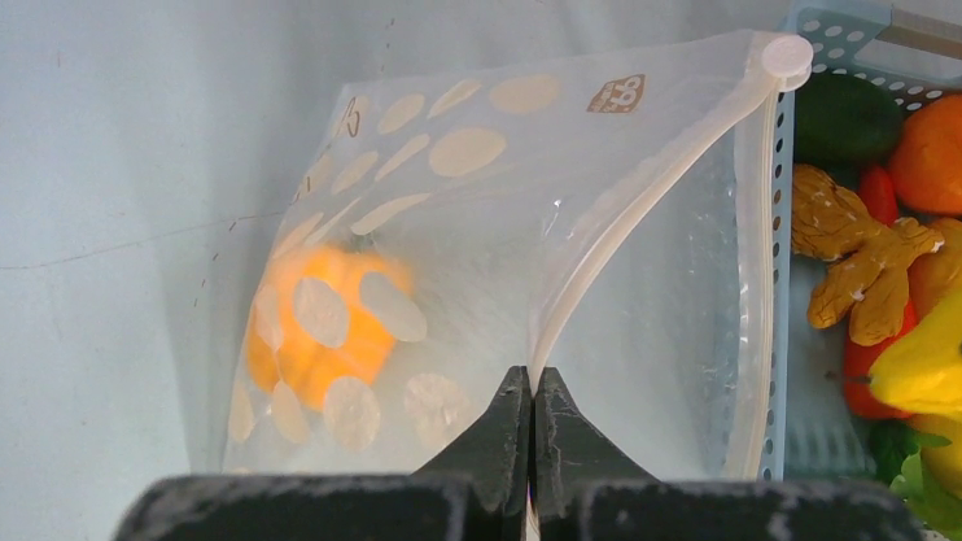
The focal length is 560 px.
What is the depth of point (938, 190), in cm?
35.0
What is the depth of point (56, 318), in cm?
28.1
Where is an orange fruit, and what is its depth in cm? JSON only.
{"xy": [960, 158], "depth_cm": 34.7}
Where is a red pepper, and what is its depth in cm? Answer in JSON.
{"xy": [875, 184], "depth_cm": 37.0}
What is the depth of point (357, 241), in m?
0.246
